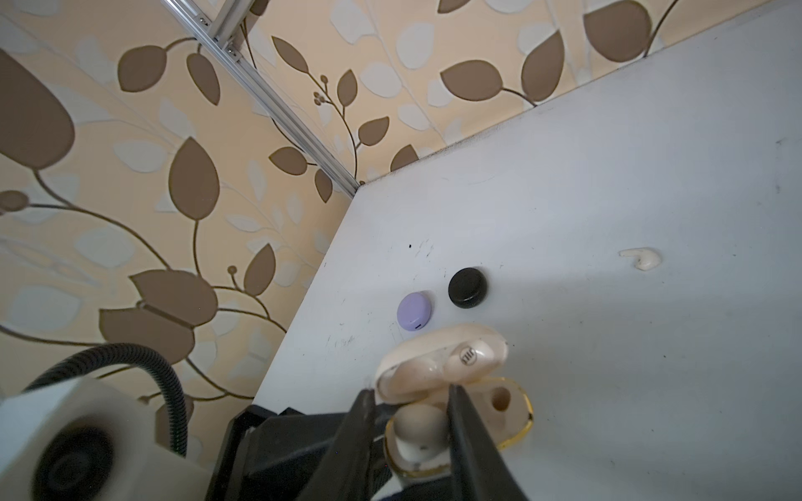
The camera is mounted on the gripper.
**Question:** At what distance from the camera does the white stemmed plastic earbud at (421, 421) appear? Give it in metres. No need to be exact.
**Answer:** 0.09 m

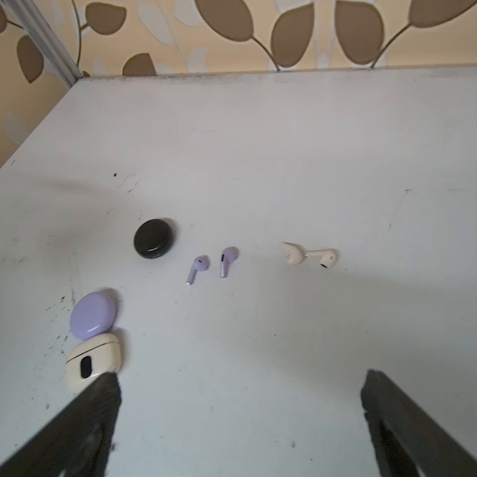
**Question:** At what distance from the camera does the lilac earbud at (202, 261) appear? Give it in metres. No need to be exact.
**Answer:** 0.32 m

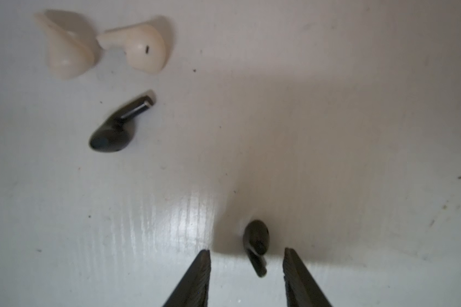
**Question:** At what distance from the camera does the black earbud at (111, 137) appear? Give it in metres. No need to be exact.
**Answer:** 0.08 m

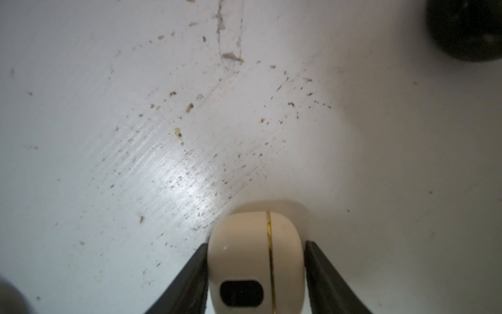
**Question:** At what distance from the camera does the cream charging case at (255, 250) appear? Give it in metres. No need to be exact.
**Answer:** 0.08 m

